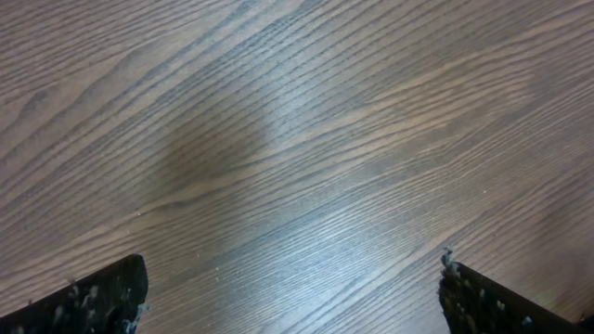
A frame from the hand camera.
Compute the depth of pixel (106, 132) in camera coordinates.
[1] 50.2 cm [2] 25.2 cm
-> 2
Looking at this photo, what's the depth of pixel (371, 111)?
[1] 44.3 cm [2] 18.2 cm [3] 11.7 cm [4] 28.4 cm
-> 4
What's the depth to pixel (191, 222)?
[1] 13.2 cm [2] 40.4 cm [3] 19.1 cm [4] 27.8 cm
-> 4
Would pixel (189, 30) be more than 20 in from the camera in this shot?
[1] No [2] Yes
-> 1
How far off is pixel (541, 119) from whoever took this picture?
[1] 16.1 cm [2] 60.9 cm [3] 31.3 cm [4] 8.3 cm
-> 3
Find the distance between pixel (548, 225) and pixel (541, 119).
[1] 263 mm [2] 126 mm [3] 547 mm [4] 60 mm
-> 2
